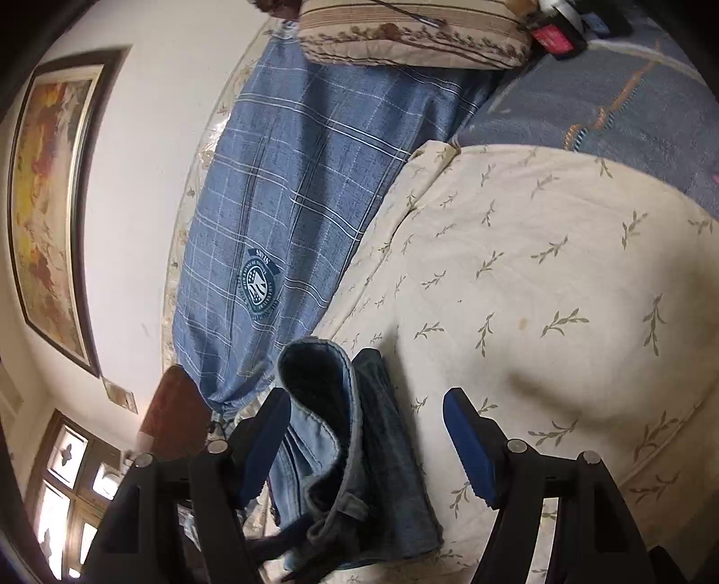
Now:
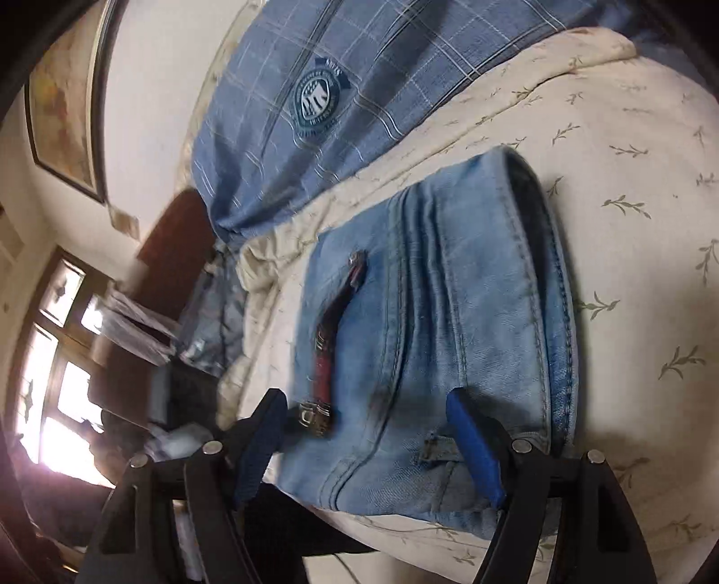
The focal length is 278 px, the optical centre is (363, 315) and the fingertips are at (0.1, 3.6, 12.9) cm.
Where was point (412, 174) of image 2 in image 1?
[337, 338]
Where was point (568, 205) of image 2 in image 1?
[401, 346]
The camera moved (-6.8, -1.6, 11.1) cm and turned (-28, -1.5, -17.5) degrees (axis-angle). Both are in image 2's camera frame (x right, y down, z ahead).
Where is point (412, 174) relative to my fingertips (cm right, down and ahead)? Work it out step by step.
Match in image 1: (337, 338)
Lens distortion: too large to triangulate
Depth ≈ 29.5 cm
Right of the camera ≈ 5.8 cm
Down from the camera ≈ -16.8 cm
Offset = (right, down, depth) − fingertips = (5.8, -16.8, 29.5) − (0.1, 3.6, 12.9) = (5.7, -20.4, 16.6) cm
Between the fingers? no
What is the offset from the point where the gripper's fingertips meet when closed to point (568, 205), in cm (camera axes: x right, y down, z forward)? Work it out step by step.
Match in image 1: (401, 346)
Lens distortion: too large to triangulate
Depth ≈ 11.8 cm
Right of the camera ≈ 11.8 cm
Down from the camera ≈ -6.4 cm
Offset = (right, down, depth) − fingertips = (11.8, -6.4, 11.8) − (0.1, 3.6, 12.9) = (11.7, -10.0, -1.1) cm
Between the fingers? no
